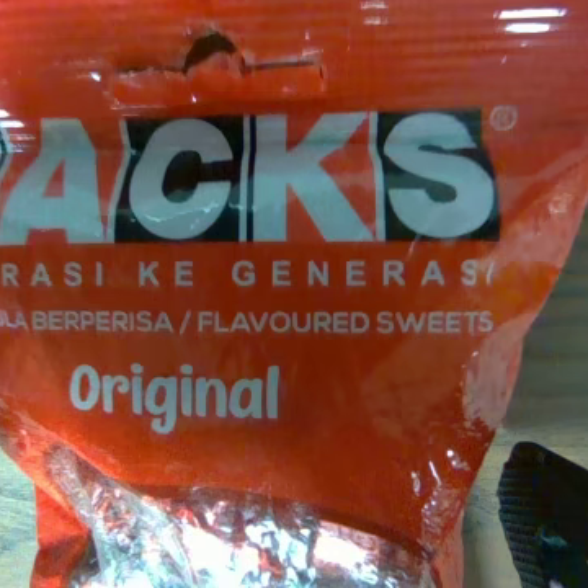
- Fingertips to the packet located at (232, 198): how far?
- approximately 5.3 centimetres
